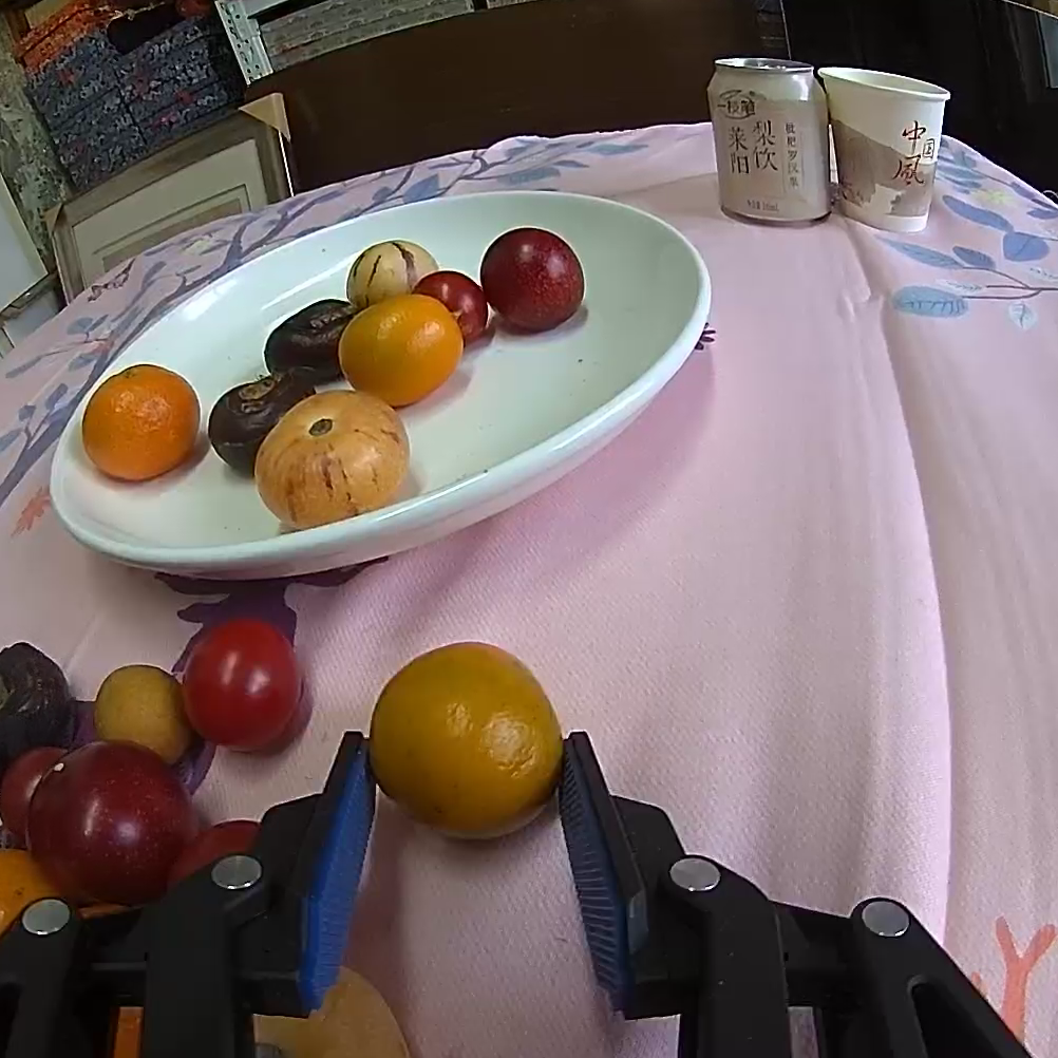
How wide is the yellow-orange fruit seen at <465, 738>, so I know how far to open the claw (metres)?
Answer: about 0.034 m
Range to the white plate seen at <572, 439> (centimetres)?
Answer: about 14.2 cm
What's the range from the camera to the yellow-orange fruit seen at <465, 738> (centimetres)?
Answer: about 10.7 cm
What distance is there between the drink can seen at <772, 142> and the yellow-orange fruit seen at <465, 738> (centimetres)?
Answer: about 31.9 cm
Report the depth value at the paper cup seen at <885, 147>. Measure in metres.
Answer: about 0.215 m
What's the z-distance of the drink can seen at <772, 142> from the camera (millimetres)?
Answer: about 241 mm
